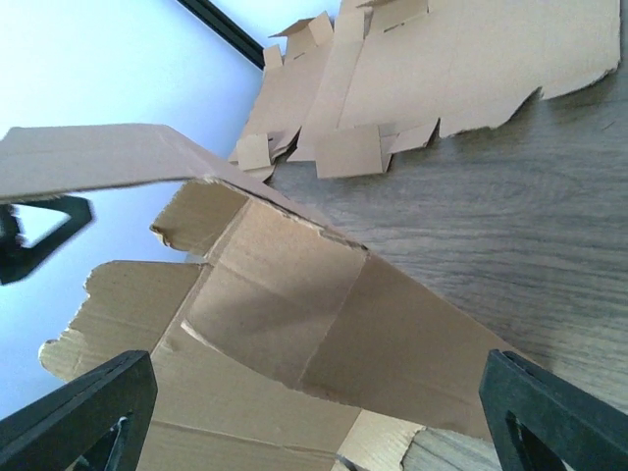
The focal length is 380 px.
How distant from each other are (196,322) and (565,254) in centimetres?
23.7

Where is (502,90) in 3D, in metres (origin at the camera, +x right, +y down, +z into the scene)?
(0.167, -0.126, 0.332)

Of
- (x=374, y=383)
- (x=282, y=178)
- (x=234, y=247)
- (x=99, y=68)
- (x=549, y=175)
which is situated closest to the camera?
(x=234, y=247)

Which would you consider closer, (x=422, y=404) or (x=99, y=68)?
(x=422, y=404)

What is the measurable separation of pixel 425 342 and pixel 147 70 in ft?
2.45

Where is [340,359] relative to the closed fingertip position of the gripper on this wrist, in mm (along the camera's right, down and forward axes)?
(8, 7, 31)

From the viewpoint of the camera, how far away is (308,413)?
26.0cm

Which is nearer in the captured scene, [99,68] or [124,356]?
[124,356]

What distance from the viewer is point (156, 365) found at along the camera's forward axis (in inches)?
7.47

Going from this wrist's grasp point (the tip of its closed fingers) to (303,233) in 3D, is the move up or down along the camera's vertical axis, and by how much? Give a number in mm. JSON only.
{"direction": "up", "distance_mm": 35}

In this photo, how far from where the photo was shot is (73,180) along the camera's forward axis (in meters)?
0.09

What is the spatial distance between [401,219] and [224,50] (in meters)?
0.64

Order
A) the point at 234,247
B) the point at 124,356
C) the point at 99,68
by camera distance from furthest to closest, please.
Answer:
the point at 99,68 → the point at 234,247 → the point at 124,356

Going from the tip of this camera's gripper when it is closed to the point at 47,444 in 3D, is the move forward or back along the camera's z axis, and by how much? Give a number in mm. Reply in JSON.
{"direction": "back", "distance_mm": 36}

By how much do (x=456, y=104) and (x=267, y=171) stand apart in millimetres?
313

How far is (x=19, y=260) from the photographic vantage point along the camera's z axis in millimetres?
237

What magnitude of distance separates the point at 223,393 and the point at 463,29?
417mm

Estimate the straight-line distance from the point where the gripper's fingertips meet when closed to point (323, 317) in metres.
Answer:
0.03

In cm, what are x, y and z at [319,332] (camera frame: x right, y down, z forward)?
(0.2, 3.0, 12.1)

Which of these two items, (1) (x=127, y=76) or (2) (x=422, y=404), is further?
(1) (x=127, y=76)

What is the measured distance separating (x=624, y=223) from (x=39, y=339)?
2.537 ft

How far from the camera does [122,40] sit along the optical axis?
0.68 meters

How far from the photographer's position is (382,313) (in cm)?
13.0

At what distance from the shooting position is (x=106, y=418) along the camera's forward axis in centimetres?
7.4

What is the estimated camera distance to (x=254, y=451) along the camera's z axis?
24.1 cm

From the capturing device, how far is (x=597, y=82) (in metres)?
0.28

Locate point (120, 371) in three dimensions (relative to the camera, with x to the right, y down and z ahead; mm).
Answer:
(-40, 28, 79)
